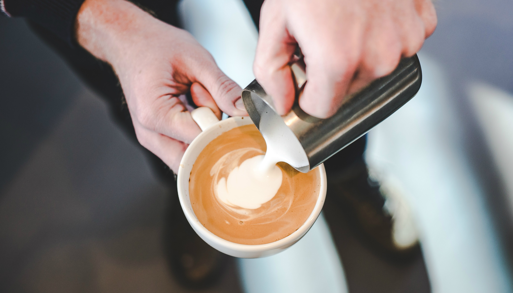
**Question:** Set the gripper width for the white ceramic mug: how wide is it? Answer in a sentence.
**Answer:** Edge to edge, the white ceramic mug spans 0.108 m.

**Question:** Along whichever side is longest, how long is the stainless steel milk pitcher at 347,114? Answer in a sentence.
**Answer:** From one end to the other, the stainless steel milk pitcher at 347,114 is roughly 0.095 m.

